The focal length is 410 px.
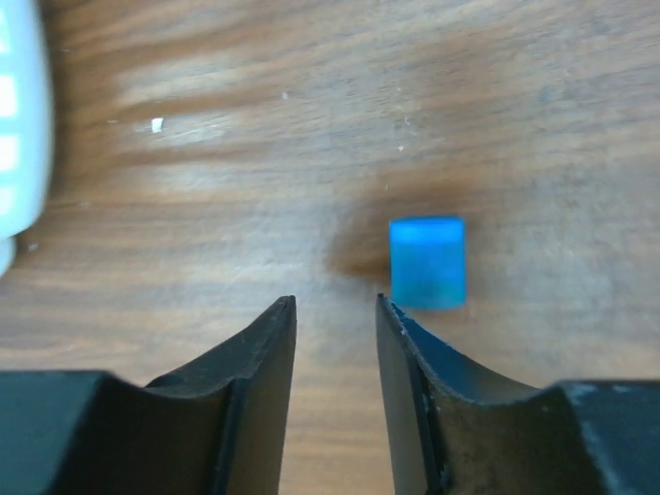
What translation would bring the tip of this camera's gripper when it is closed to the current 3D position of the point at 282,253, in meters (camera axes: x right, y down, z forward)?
(-0.022, -0.018, 0.021)

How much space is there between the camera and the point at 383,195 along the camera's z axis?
0.494 feet

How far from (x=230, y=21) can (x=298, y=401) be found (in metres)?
0.17

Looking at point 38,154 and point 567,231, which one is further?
point 38,154

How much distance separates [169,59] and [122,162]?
0.05m

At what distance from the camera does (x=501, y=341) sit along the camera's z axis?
0.518ft

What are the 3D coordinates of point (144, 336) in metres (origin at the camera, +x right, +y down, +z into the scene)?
(-0.100, 0.043, 0.209)

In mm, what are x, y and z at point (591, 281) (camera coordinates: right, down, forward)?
(89, 10, 141)

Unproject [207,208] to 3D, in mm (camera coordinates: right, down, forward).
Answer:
(-55, -19, 172)

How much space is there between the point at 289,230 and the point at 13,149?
0.11 metres

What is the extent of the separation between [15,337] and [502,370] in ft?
0.88

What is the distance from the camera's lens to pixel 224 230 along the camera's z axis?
17.4cm

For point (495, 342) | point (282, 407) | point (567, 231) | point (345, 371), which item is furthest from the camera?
point (345, 371)

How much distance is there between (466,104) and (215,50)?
0.304ft

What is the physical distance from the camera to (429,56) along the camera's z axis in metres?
0.13

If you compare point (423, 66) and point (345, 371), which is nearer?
point (423, 66)

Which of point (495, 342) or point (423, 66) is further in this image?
point (495, 342)

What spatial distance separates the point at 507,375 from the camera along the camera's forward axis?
16.2 cm

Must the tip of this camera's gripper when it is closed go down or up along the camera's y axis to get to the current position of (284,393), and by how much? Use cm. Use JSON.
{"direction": "down", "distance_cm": 2.2}

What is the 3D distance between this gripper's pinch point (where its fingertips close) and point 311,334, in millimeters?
37

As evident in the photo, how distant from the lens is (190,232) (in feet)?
0.59

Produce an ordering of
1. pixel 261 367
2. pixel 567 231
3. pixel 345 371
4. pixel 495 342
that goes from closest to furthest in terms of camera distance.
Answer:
1. pixel 261 367
2. pixel 567 231
3. pixel 495 342
4. pixel 345 371

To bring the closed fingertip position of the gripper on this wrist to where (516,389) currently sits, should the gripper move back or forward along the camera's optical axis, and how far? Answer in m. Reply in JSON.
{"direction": "back", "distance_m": 0.081}

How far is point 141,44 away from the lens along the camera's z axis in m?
0.15

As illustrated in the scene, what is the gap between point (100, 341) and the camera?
0.22m

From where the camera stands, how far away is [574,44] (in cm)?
11.9

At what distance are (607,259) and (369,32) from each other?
4.37 inches
